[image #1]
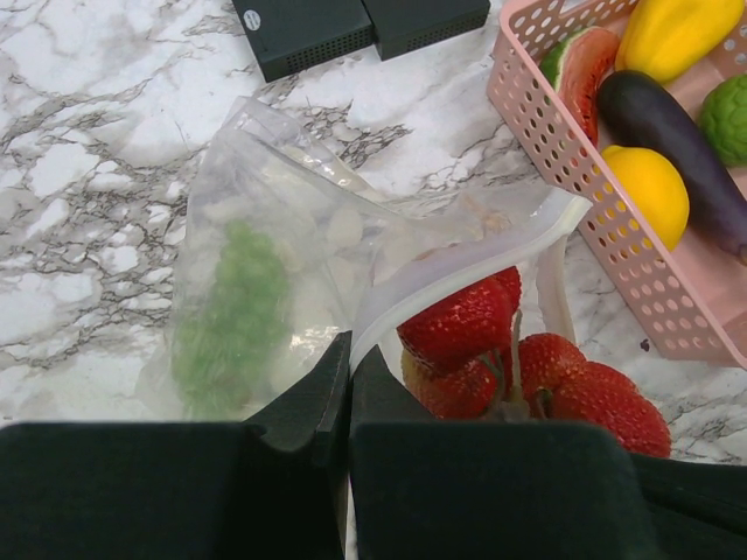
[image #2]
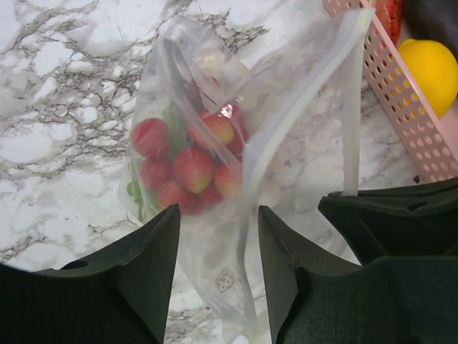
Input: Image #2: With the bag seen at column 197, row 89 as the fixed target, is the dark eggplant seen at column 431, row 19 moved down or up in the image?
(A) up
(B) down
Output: B
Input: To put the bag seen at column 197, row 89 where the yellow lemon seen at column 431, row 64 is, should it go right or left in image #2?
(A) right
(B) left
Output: A
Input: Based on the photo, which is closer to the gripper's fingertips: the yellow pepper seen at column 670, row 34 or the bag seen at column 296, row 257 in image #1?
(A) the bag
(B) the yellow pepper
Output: A
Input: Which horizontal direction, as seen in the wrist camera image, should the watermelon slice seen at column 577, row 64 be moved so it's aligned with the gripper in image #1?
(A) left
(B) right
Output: A
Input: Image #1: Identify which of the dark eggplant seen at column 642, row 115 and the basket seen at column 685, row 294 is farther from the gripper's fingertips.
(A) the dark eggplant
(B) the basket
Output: A
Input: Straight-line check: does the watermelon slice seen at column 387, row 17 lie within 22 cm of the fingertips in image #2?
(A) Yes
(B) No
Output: B
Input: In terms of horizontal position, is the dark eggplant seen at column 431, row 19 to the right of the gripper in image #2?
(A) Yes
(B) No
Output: A
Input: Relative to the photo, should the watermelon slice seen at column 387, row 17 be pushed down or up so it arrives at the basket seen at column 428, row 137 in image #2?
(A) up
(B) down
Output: B
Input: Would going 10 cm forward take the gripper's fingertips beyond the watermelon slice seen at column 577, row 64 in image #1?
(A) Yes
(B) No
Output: B
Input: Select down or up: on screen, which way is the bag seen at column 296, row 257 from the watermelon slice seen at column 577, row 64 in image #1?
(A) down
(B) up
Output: A
